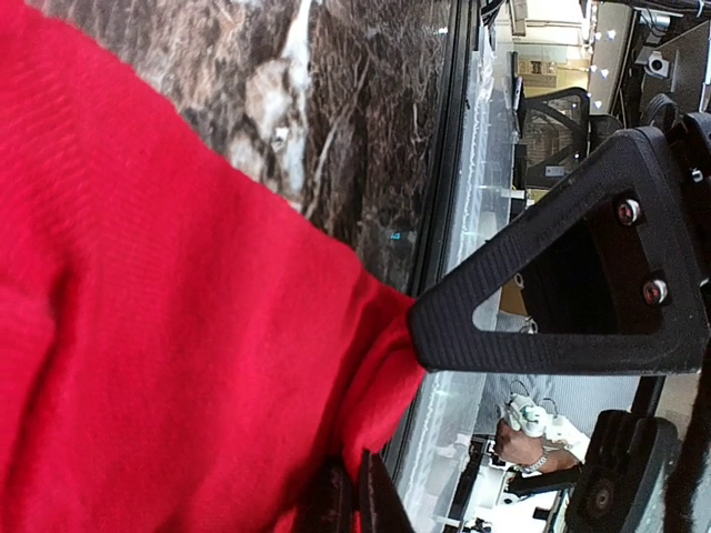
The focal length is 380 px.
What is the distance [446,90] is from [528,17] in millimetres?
4744

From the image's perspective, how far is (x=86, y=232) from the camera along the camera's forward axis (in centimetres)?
3.2

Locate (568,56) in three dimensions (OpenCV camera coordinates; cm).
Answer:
(260.9, -249.5, 348.9)

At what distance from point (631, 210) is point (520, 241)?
0.104ft

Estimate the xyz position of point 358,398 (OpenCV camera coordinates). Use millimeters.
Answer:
(3, 32, 89)

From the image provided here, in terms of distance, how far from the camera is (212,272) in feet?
0.160

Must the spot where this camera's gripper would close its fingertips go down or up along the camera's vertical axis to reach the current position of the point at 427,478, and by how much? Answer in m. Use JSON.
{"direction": "down", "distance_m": 0.096}

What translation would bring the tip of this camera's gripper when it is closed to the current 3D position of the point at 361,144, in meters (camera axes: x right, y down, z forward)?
(0.002, -0.083, 0.004)

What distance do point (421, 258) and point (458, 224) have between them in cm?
6.3

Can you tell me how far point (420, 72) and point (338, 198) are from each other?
0.259 feet

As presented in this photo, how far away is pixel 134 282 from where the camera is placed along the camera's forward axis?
0.125 feet

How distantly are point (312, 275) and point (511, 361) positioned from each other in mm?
53

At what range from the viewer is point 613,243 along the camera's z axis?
8.5 centimetres

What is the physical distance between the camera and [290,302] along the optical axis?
68 millimetres

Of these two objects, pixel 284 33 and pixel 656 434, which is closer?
pixel 284 33

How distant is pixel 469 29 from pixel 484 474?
0.867 meters

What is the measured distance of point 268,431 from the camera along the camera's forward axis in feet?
0.210

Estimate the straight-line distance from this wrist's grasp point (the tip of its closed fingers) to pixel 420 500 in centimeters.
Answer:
18.4

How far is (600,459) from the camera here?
10.4cm

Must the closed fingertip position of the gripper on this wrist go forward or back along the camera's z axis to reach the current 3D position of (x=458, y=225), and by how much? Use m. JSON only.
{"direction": "forward", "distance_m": 0.113}

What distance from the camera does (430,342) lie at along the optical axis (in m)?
0.090

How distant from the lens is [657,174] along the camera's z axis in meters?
0.074

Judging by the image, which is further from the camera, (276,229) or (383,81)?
(383,81)

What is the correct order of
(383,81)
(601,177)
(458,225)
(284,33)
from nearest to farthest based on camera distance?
1. (284,33)
2. (601,177)
3. (383,81)
4. (458,225)

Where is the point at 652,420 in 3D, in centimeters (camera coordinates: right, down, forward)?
(9.7, 4.8, 8.8)

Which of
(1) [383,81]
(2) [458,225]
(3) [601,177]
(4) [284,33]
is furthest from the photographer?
(2) [458,225]
